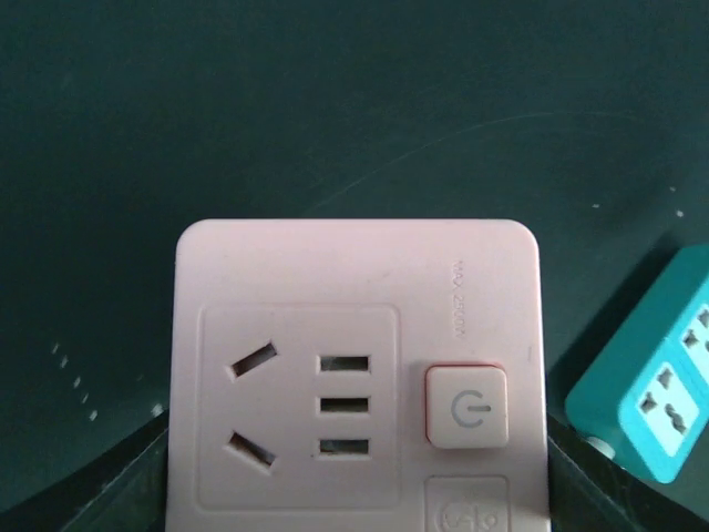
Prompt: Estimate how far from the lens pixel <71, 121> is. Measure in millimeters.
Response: 164

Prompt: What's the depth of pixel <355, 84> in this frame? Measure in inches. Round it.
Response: 8

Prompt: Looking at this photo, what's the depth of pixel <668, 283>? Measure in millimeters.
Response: 261

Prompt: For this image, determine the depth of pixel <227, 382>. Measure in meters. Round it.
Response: 0.07

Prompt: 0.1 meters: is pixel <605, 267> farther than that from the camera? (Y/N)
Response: Y

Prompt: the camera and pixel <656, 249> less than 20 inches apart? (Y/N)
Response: Y

